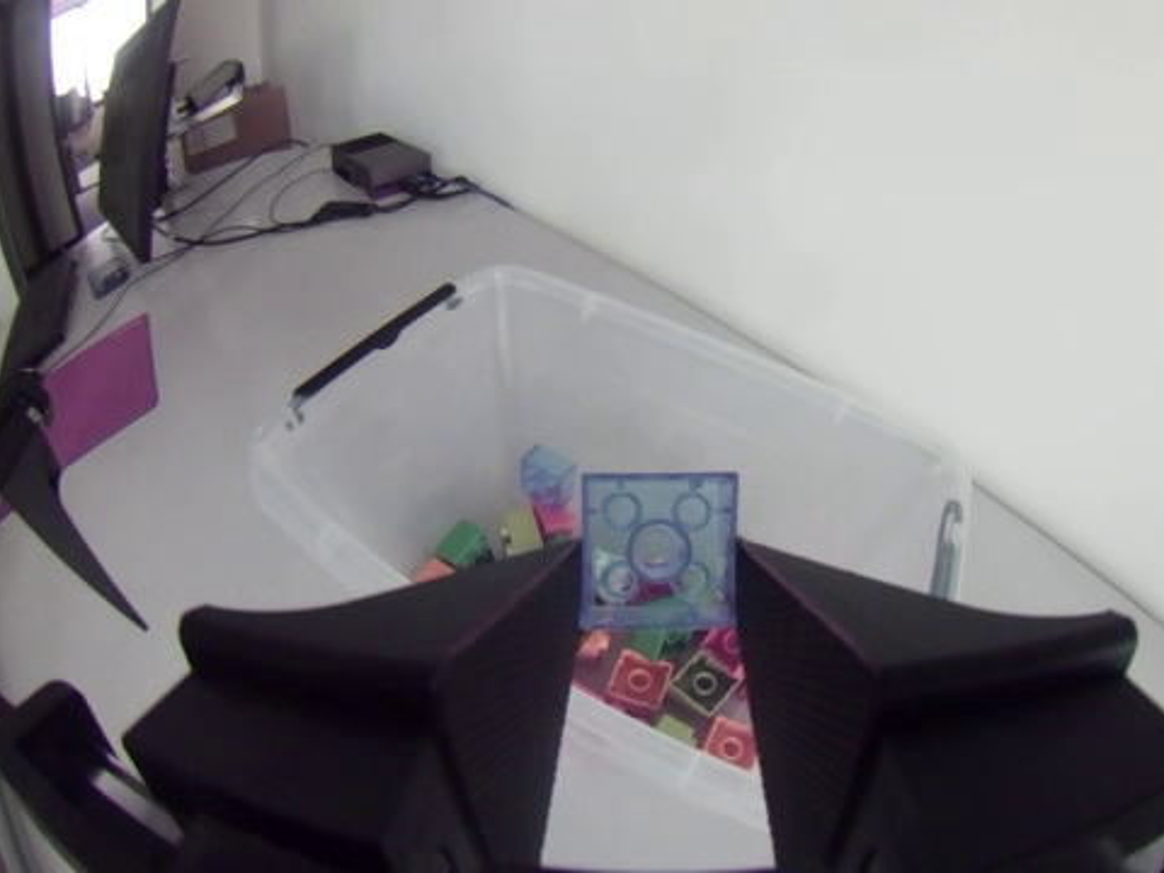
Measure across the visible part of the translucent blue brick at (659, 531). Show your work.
Physical size ~ 3.0 cm
Edge pixels: (659, 474), (659, 629)
Size in the image = 629 - 474 = 155 px
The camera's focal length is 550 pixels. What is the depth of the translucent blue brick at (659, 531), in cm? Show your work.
Depth = focal length * physical size / size in the image = 550 * 3.0 / 155 = 10.6 cm
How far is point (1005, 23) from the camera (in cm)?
28.0
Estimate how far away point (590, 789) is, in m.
0.256
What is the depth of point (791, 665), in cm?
6.5
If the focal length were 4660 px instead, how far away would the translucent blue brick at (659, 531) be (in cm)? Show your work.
Depth = focal length * physical size / size in the image = 4660 * 3.0 / 155 = 90.2 cm
